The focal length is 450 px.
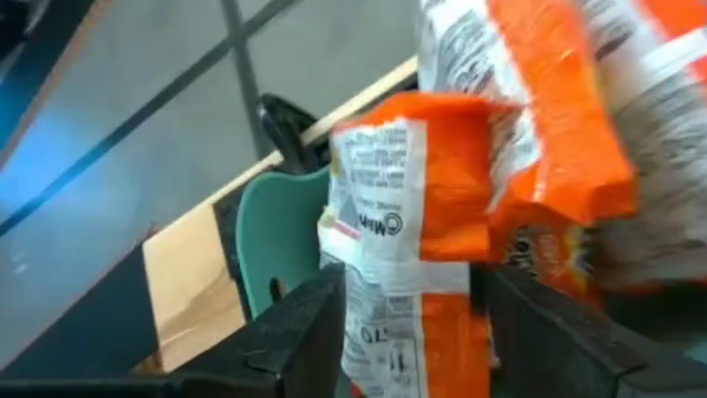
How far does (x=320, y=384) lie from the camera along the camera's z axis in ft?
0.264

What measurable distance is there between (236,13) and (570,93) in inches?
71.23

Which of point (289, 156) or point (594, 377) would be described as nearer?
point (594, 377)

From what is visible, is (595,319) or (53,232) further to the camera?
(53,232)

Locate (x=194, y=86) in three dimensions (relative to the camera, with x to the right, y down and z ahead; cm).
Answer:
(-61.3, -43.6, 177.6)

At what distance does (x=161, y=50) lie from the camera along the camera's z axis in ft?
6.358

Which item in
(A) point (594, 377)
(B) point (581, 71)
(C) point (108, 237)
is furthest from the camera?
(C) point (108, 237)

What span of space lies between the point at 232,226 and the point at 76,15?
268.3 centimetres

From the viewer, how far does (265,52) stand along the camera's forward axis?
62.59 inches

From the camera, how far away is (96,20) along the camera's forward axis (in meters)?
2.288

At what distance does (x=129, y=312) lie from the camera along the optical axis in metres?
1.727

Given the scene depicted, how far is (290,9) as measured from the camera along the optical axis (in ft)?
5.096

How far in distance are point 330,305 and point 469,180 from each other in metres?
0.046

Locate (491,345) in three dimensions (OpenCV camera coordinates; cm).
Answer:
(4.0, 4.2, 12.7)

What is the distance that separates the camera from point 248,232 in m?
0.234

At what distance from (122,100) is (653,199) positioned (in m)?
2.257

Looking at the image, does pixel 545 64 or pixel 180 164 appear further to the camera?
pixel 180 164

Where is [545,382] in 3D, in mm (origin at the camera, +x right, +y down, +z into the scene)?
(33, 32, 75)

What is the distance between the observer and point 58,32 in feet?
8.192

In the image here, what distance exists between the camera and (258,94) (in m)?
1.575

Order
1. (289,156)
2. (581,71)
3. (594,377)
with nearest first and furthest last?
1. (594,377)
2. (581,71)
3. (289,156)

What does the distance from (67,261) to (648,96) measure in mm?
2425

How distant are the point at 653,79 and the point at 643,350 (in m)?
0.088
